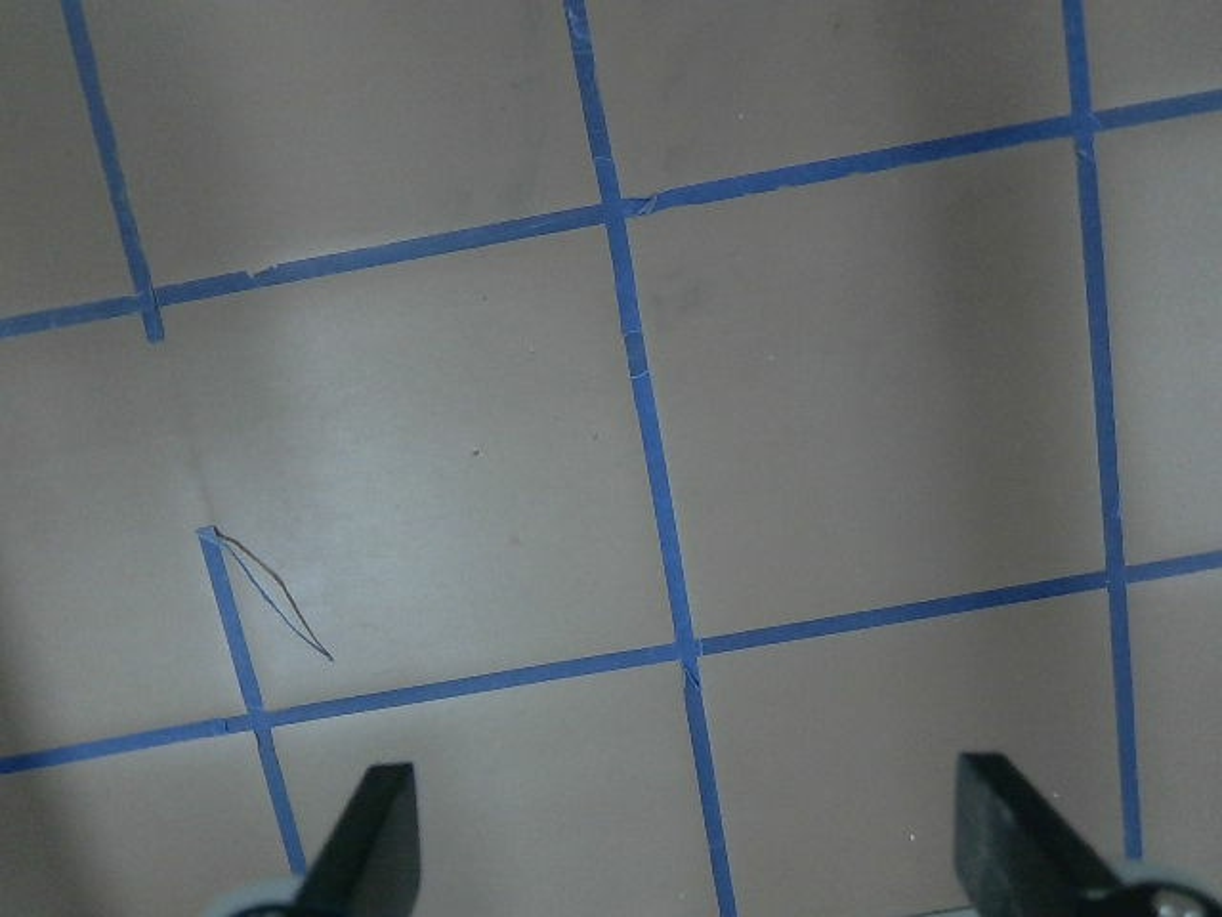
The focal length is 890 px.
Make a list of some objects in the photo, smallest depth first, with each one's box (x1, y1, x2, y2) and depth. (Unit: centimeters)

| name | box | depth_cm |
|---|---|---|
| blue tape | [1096, 90, 1222, 130] | 44.2 |
| blue tape | [0, 296, 143, 338] | 46.3 |
| blue tape | [1127, 550, 1222, 583] | 48.7 |
| blue tape | [197, 527, 306, 875] | 48.7 |
| blue tape | [0, 716, 252, 774] | 50.9 |
| blue tape | [1062, 0, 1144, 858] | 51.8 |

